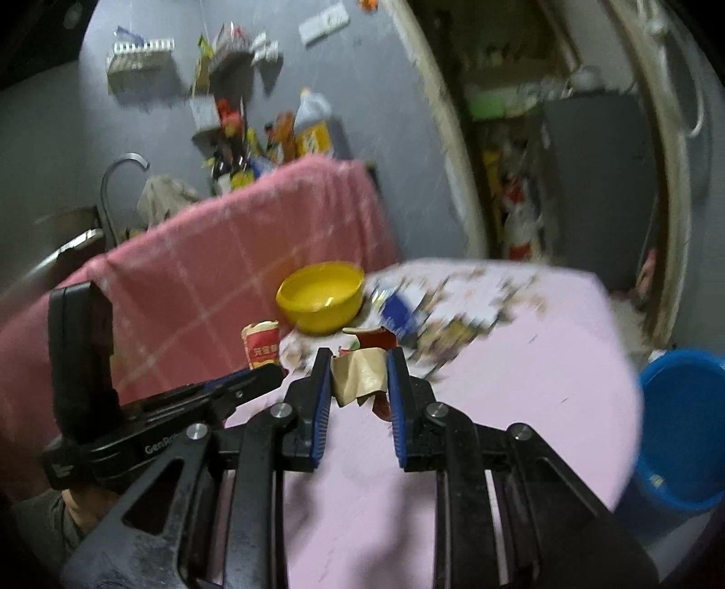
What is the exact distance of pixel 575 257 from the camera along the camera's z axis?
2.899ft

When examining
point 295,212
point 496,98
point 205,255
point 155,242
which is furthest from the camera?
point 496,98

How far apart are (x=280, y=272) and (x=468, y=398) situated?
348 mm

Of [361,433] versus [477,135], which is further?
[477,135]

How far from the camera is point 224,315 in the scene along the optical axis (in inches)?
14.22

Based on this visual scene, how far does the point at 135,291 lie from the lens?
0.812ft

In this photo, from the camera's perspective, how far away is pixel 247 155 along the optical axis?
2.434 ft

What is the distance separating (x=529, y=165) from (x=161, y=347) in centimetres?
172.1

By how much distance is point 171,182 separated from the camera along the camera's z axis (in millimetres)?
677

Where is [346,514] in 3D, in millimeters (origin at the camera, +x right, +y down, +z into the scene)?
(-8, 173, 162)

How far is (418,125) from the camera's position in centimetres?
64.2

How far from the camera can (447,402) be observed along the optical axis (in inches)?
9.19

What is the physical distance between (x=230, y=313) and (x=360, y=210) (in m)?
0.394

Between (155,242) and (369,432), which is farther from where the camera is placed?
(155,242)

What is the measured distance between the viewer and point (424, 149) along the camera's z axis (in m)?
0.669

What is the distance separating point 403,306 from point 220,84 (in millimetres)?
1141

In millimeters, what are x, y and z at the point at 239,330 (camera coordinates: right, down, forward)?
(-174, 62, 384)
